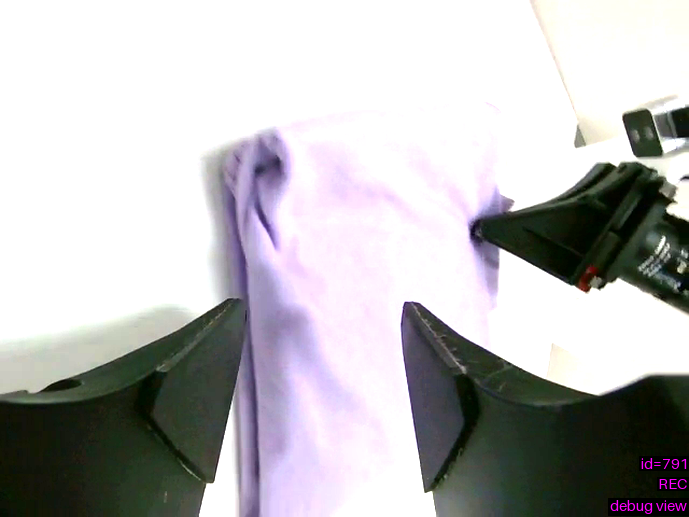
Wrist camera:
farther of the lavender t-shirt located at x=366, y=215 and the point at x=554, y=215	the point at x=554, y=215
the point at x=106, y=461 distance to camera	2.5 inches
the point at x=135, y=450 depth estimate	2.8 inches
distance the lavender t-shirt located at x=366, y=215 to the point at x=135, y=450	7.3 inches
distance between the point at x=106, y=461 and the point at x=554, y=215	14.0 inches
